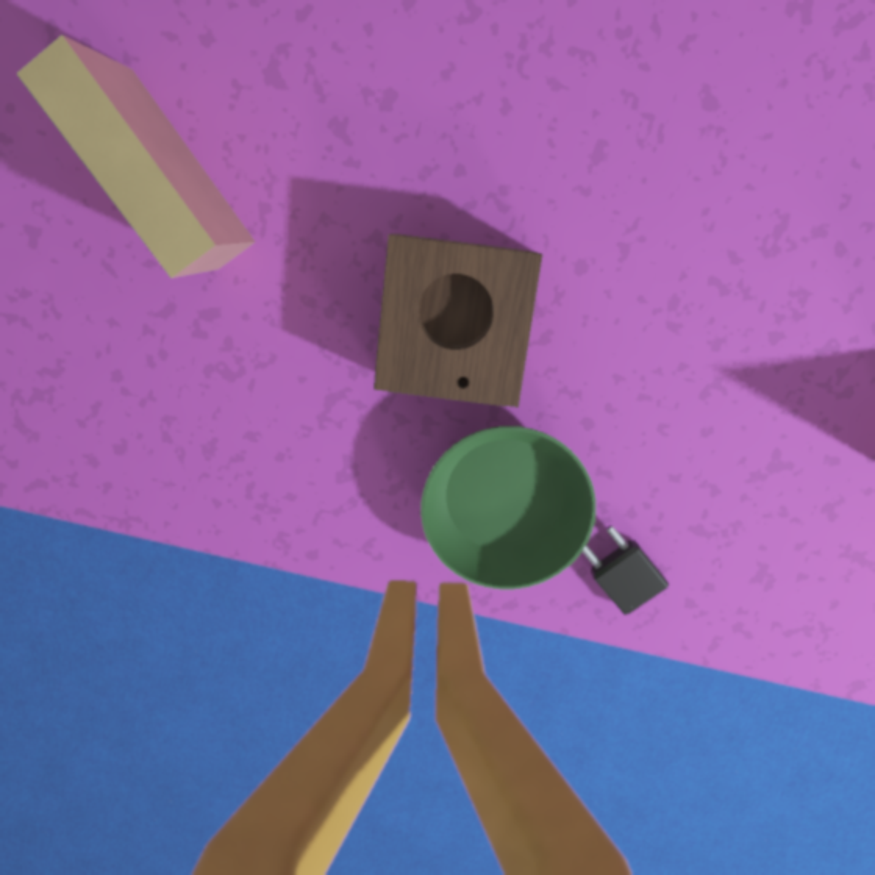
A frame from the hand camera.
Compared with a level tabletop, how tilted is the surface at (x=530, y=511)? 0°
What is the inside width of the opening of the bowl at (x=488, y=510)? 91 millimeters
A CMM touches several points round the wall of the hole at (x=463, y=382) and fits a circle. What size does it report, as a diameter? 6 millimeters
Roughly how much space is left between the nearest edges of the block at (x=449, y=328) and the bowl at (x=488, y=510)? 13 millimeters
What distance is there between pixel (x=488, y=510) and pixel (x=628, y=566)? 88 millimeters
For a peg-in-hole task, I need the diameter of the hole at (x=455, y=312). 37 millimeters
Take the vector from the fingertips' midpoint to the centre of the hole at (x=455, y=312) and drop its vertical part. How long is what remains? 32 millimeters
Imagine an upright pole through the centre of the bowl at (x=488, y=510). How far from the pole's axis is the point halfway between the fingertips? 85 millimeters
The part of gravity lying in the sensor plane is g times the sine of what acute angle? 16°
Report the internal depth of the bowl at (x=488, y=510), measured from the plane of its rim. 22 millimeters
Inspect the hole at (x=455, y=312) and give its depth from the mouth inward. 16 millimeters
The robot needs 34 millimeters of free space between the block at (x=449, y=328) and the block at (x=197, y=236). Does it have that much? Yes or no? Yes
